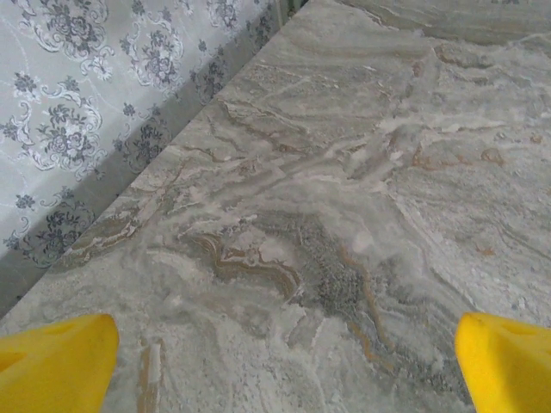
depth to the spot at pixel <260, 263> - 20 centimetres.
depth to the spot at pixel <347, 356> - 16 centimetres.
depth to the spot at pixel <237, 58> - 43 centimetres.
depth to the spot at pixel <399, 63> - 30 centimetres.
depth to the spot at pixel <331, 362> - 16 centimetres.
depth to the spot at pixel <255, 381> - 16 centimetres.
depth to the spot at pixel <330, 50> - 34 centimetres.
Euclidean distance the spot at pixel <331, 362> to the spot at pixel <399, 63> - 26 centimetres.
